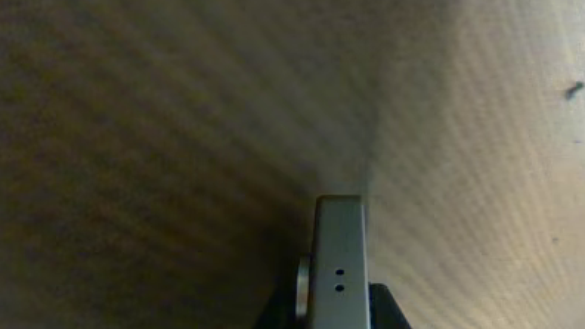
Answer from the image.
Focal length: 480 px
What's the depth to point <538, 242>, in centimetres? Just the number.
16.9
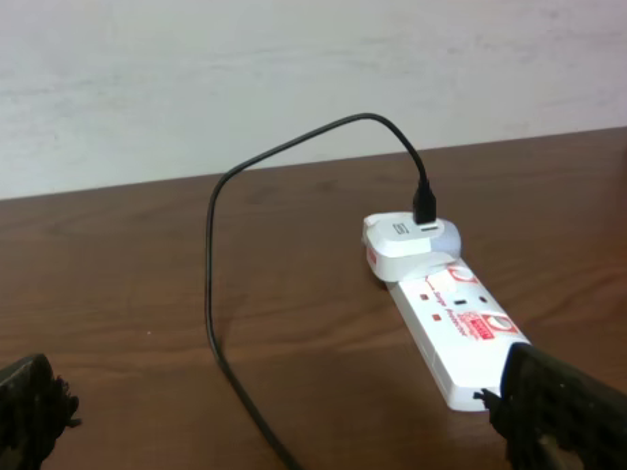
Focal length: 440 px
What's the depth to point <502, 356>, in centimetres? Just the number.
28.4
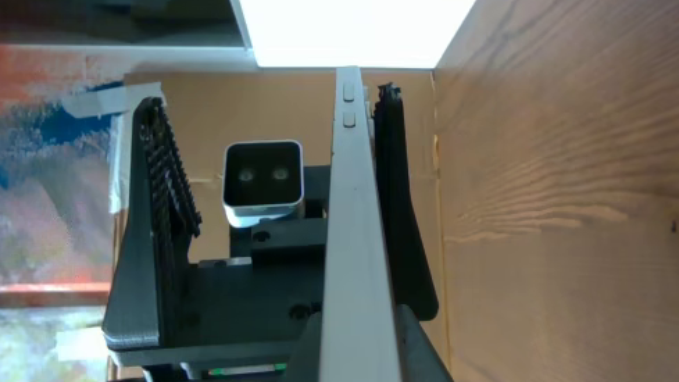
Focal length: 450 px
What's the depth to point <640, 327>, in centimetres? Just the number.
32.5
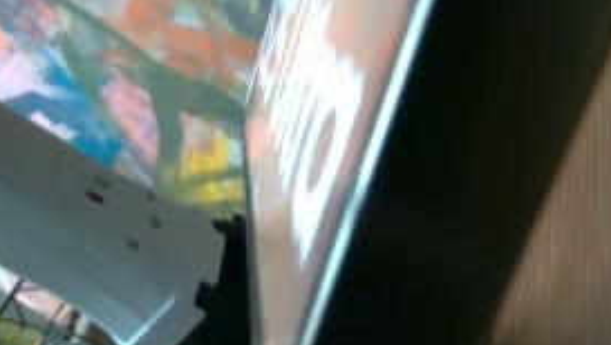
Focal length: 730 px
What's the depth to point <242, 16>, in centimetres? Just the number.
98.0
